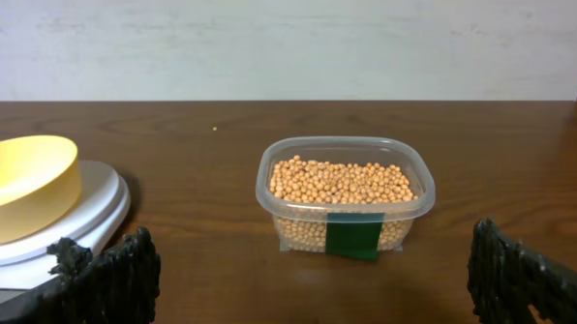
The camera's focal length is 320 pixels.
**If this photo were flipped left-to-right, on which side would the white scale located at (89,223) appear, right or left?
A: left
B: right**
B

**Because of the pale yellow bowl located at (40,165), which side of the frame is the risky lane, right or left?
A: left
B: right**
A

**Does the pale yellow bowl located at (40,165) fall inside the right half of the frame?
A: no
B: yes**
A

